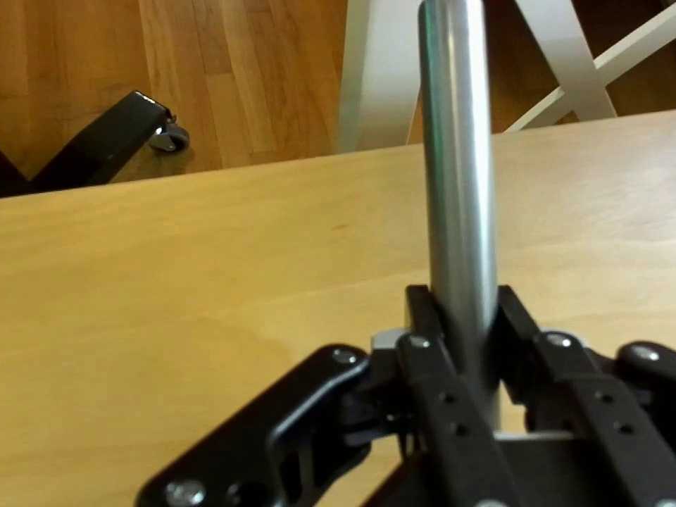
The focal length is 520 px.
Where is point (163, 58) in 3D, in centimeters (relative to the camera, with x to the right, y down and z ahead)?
(-36.2, -40.7, 110.3)

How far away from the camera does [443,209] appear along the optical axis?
0.477 ft

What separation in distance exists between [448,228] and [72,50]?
116.2cm

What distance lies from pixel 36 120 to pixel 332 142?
56.1 cm

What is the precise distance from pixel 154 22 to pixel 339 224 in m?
1.101

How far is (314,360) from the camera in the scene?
0.119 meters

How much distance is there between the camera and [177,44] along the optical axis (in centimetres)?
112.2

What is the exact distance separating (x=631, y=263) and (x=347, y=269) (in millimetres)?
132

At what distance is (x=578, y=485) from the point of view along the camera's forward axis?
8.2 cm

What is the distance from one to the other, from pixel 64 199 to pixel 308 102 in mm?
948

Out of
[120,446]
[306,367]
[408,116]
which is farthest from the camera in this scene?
[408,116]

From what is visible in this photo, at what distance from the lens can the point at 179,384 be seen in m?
0.190

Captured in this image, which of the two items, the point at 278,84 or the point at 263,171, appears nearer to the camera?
the point at 263,171

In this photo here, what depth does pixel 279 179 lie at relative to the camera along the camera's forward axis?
0.742 feet

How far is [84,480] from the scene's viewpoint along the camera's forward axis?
6.93 inches

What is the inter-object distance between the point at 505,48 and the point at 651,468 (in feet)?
4.433

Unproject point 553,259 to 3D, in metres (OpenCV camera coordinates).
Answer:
(0.097, 0.003, 0.226)

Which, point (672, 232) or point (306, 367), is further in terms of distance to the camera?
point (672, 232)

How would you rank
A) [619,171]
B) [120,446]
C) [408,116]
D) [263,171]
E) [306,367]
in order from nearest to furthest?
[306,367] → [120,446] → [263,171] → [619,171] → [408,116]

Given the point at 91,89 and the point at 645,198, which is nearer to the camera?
the point at 645,198

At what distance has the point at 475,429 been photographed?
88mm

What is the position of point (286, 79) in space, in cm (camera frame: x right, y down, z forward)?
(-10.9, -37.6, 112.5)

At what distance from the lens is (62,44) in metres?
1.079
